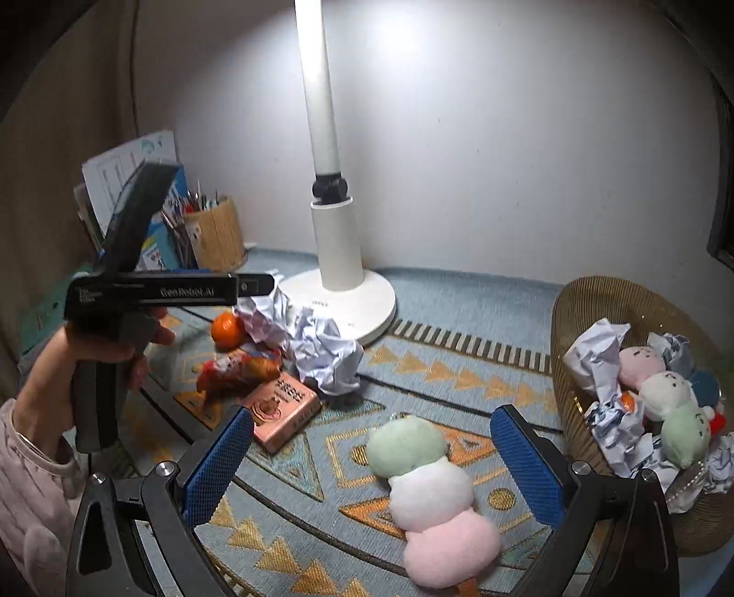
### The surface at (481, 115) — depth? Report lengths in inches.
Approximately 10.2 inches.

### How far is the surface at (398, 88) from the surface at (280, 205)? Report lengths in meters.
About 0.287 meters.

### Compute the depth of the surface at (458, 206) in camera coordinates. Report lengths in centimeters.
35.1 centimeters.

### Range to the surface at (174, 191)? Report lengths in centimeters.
Roughly 46.1 centimeters from the viewpoint.

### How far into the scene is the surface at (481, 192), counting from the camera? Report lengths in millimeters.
Around 322 millimeters.

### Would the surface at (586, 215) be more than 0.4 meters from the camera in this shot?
No

